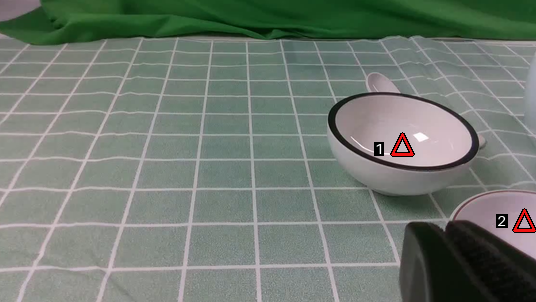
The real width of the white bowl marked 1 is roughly 11.1 cm.
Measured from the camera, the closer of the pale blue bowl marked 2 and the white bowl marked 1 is the pale blue bowl.
